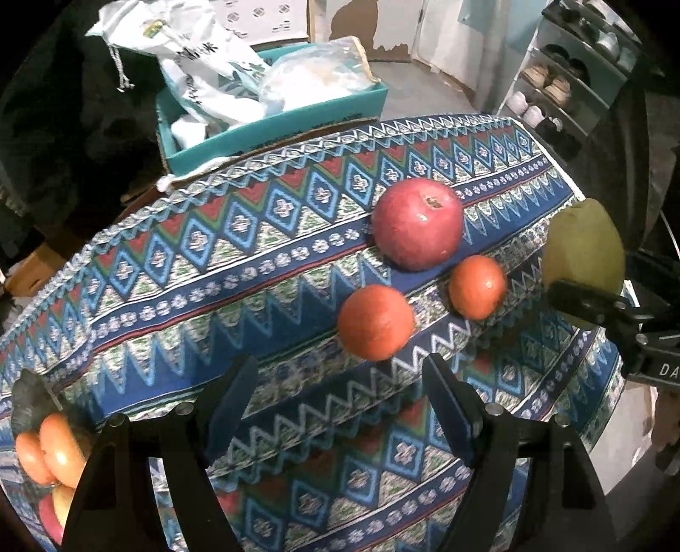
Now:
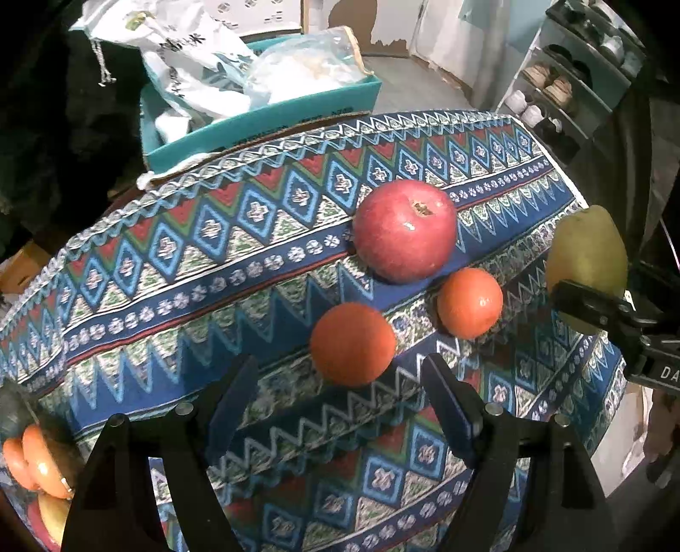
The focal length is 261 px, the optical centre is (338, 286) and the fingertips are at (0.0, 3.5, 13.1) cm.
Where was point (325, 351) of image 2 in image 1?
[350, 330]
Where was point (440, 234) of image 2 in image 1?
[450, 225]
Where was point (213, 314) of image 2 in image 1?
[245, 300]
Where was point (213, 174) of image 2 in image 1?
[240, 174]
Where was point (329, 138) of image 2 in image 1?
[345, 142]
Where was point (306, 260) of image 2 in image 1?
[329, 251]
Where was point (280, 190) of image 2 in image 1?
[303, 189]
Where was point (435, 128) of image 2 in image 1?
[440, 131]
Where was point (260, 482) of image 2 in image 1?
[288, 458]
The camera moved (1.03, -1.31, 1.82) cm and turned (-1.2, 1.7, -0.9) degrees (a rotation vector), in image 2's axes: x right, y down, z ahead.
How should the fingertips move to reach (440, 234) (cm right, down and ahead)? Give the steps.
Same point in image 1: (450, 225)
Lens distortion: too large to triangulate
Depth by eye ≈ 14.2 cm
Right of the camera ≈ 6.0 cm
Down from the camera ≈ -3.1 cm
Offset = (right, down, depth) − fingertips = (6.0, -3.1, 14.2) − (0.0, 3.5, 13.1) = (6.0, -6.6, 1.1) cm
Between the fingers? no
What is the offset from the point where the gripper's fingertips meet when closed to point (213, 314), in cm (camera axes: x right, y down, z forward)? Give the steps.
Same point in image 1: (245, 300)
Lens distortion: too large to triangulate
Depth by eye ≈ 15.5 cm
Right of the camera ≈ -8.0 cm
Down from the camera ≈ 1.8 cm
Offset = (right, down, depth) − fingertips = (-8.0, 1.8, 15.5) − (0.0, 3.5, 13.1) = (-8.0, -1.7, 2.4) cm
Between the fingers? no
